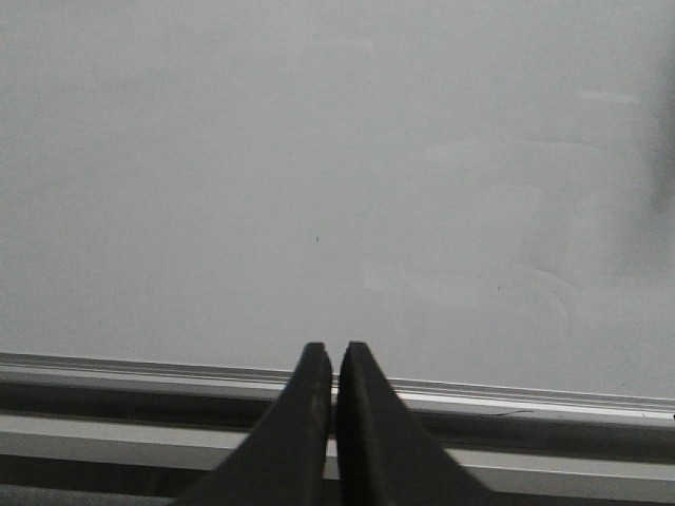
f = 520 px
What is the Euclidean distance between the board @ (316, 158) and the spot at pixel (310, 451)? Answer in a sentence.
The 3D distance between the board @ (316, 158) and the spot at pixel (310, 451) comes to 20.9 cm.
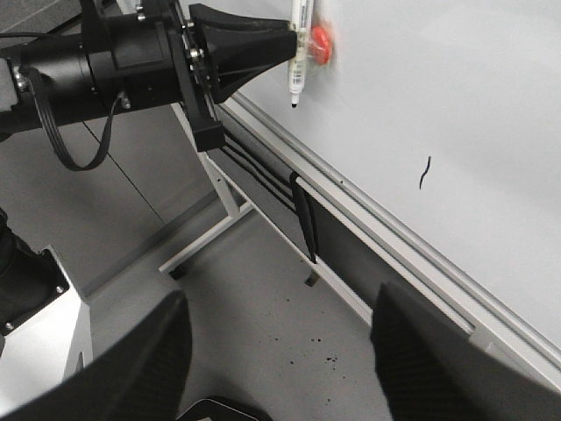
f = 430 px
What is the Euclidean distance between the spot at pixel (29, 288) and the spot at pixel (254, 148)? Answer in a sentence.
The 3D distance between the spot at pixel (29, 288) and the spot at pixel (254, 148) comes to 35.4 cm.
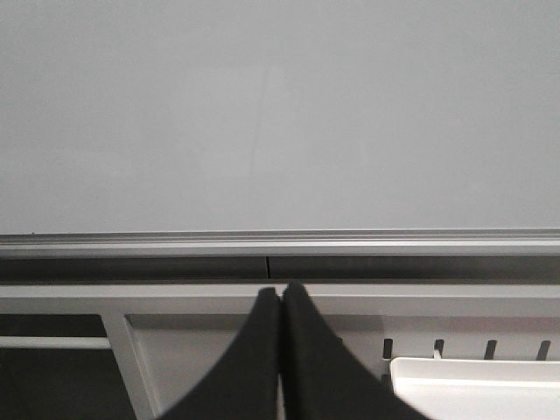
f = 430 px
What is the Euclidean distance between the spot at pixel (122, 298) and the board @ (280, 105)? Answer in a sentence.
The 3D distance between the spot at pixel (122, 298) and the board @ (280, 105) comes to 19.9 cm.
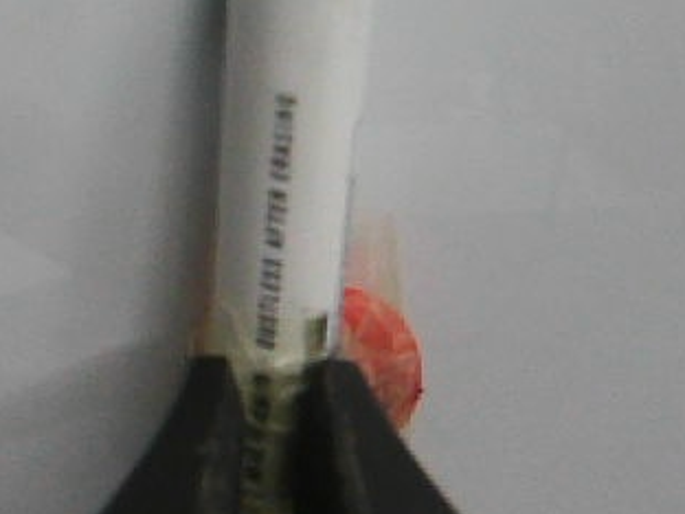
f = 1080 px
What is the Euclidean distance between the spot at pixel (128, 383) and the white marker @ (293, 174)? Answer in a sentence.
The 3D distance between the spot at pixel (128, 383) and the white marker @ (293, 174) comes to 4.8 cm.
